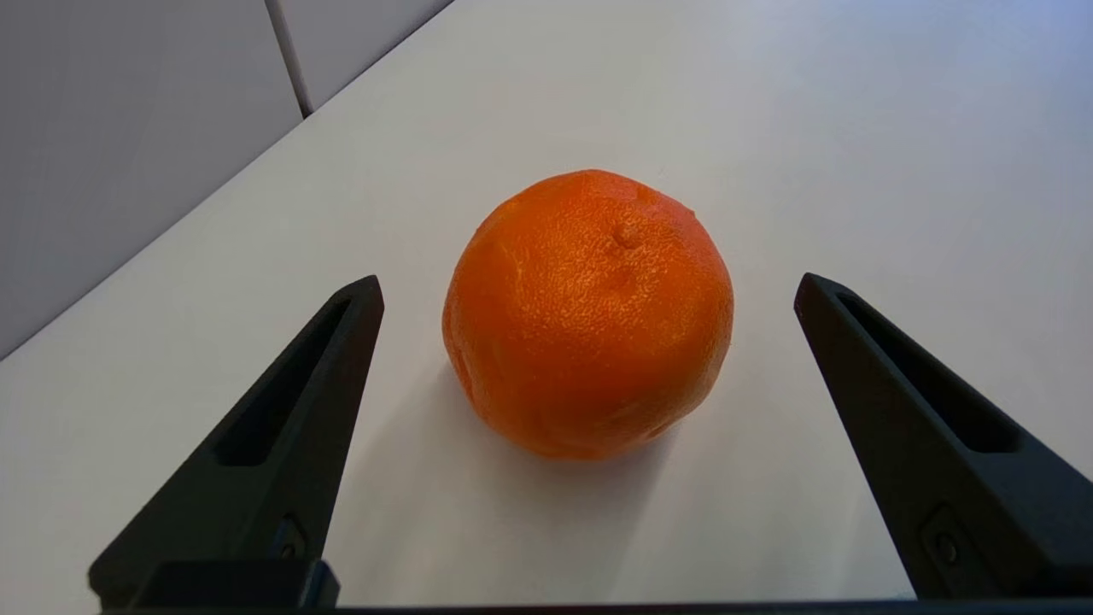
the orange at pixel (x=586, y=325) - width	2.8 in.
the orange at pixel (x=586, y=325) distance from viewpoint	4.6 in.
